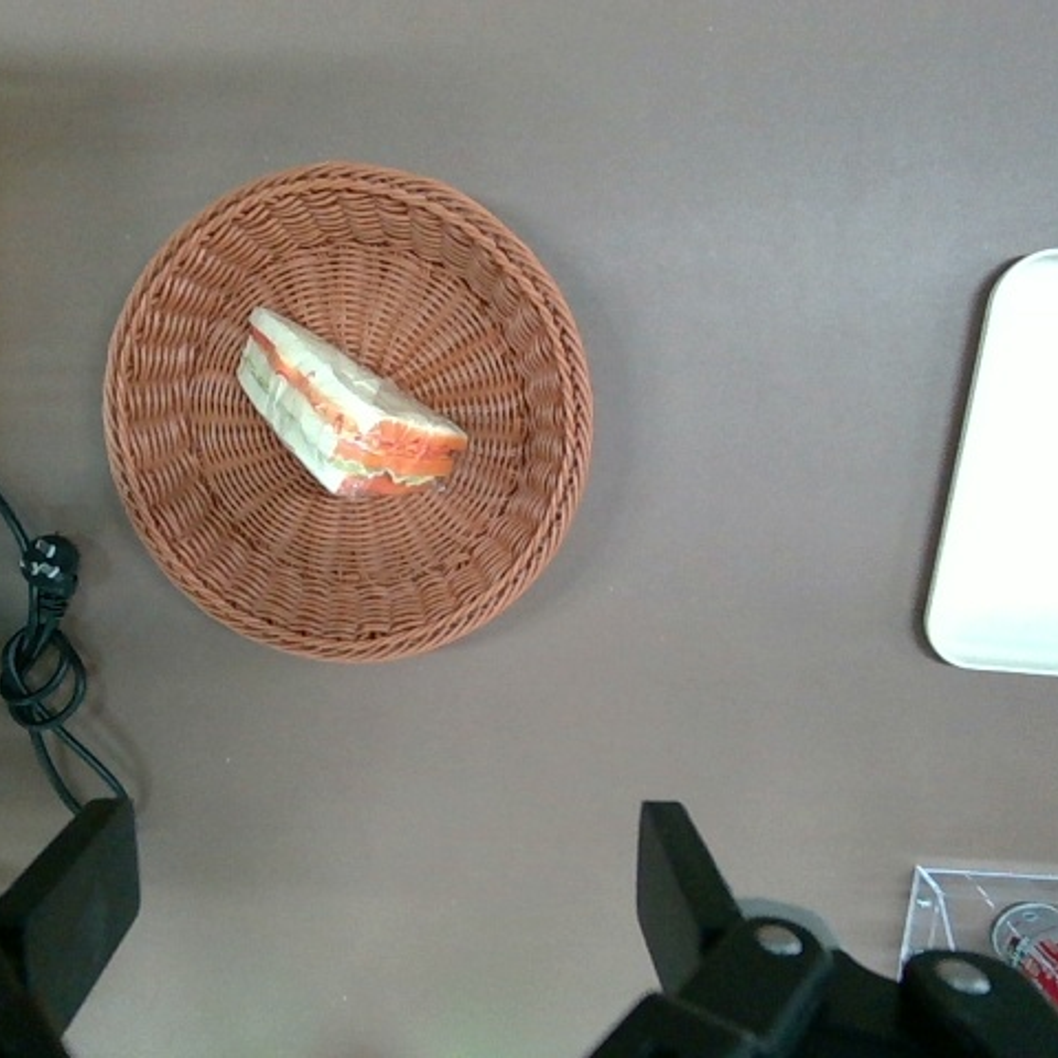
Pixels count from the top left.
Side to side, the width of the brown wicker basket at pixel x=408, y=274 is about 29.0 cm.
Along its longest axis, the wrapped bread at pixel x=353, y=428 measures 14.1 cm.
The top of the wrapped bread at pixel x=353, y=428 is 13.1 cm above the table.
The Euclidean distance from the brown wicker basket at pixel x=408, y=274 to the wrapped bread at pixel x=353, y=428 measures 13.9 cm.
